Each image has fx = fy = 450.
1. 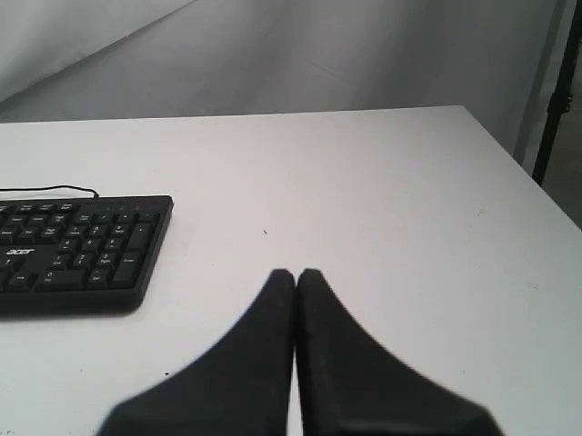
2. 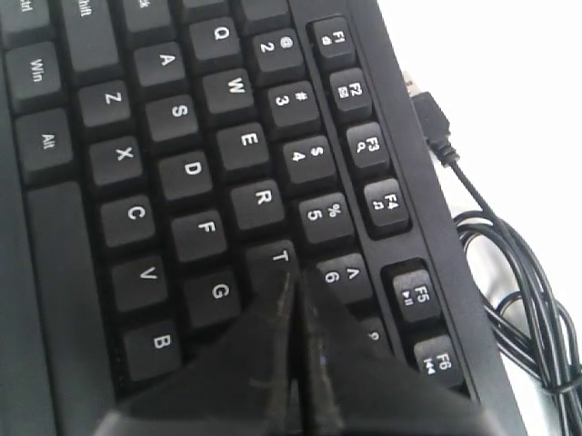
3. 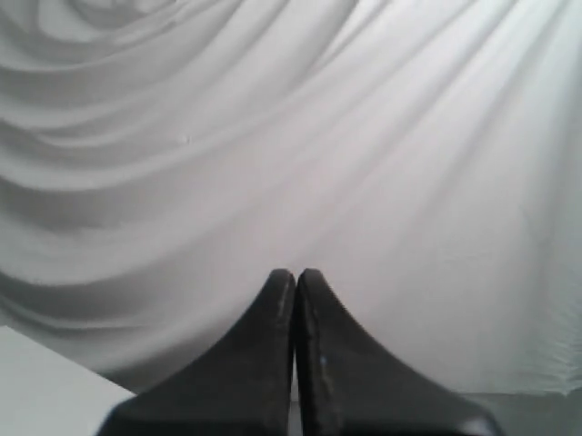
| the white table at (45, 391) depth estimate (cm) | 75.6 |
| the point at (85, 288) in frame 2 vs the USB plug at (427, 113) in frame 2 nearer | point at (85, 288) in frame 2 |
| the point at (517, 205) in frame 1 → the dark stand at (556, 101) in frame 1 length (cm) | 48.7 |
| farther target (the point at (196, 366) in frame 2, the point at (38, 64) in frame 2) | point at (38, 64) in frame 2 |
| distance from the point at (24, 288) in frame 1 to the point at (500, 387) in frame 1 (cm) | 35.2 |
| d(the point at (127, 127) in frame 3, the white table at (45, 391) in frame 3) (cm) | 49.6 |
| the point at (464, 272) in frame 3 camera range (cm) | 83.4 |
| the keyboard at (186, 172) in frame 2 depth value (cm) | 13.5 |
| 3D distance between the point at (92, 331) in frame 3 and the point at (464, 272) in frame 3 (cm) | 77.1 |
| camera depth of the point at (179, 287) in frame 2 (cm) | 12.9 |
